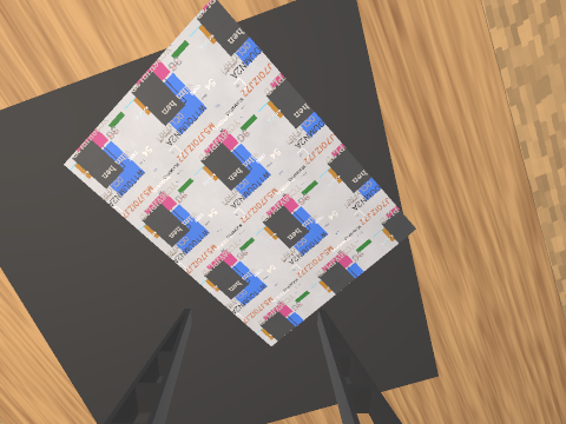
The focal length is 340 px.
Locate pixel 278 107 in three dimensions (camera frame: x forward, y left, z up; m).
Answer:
(0.323, 0.005, 0.099)

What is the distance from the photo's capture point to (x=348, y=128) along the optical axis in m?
0.335

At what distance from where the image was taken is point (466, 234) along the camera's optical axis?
38.2cm

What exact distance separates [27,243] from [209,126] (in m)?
0.227

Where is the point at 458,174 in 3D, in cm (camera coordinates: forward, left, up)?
(36.2, -17.6, 3.8)

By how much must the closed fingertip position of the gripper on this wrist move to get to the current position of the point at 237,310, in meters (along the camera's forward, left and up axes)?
(0.227, 0.039, -0.063)

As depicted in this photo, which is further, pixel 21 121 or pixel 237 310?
pixel 237 310

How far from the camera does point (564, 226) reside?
3.869 feet

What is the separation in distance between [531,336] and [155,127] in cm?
48.6

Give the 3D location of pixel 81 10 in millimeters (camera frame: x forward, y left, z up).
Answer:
(285, 176, 176)

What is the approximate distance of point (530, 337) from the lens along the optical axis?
430mm

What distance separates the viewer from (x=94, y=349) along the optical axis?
1.252ft

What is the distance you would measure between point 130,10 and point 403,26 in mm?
242

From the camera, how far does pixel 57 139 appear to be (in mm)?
312

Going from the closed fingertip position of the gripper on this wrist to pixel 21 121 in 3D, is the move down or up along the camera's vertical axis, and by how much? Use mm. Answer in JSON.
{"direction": "up", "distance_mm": 133}

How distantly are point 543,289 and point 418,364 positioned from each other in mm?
164

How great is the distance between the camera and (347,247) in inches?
14.64

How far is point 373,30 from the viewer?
314 millimetres

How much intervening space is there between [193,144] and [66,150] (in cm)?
12.3

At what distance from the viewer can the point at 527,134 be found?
1.077m

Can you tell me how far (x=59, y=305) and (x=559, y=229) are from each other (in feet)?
4.601
